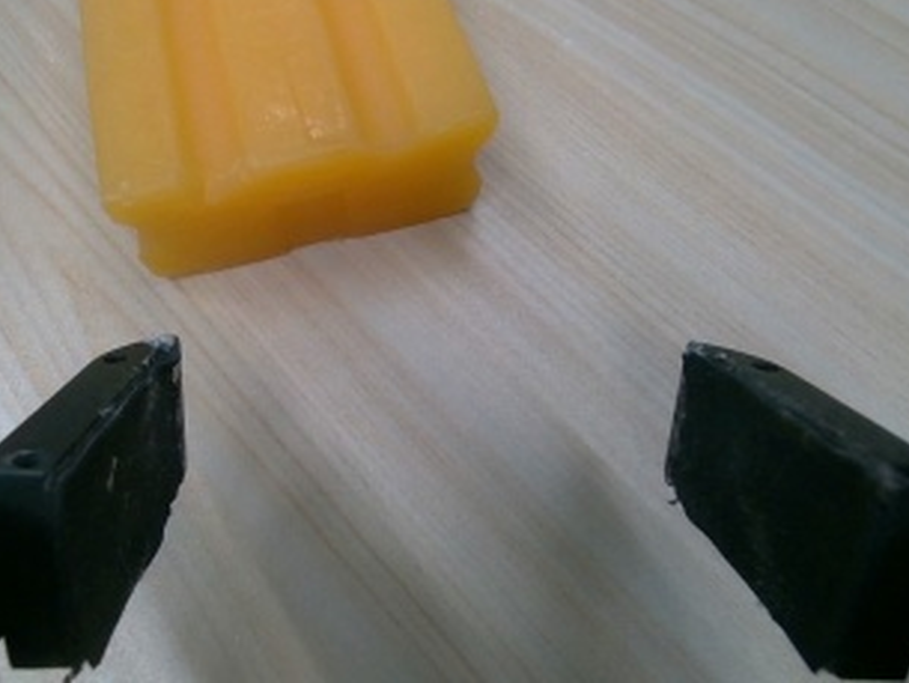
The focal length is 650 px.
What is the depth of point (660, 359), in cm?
12.5
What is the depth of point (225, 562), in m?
0.12
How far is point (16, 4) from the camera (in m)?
0.17
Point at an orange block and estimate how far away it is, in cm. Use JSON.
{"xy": [275, 93], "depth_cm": 11.7}
